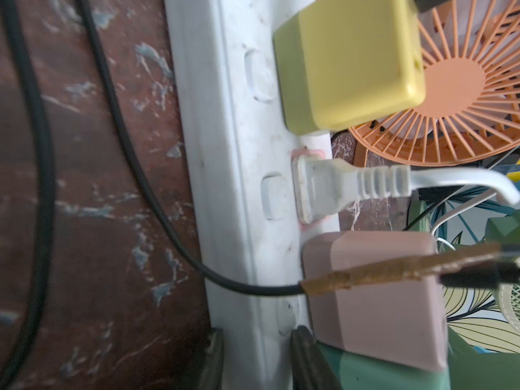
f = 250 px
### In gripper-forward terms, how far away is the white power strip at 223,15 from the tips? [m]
0.034m.

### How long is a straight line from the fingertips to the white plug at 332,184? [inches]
2.5in.

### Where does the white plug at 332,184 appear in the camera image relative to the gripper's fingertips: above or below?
Above.

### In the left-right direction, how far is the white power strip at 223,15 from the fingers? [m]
Left: 0.010m.

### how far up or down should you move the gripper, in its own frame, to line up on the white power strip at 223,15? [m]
Up: 0.102m.

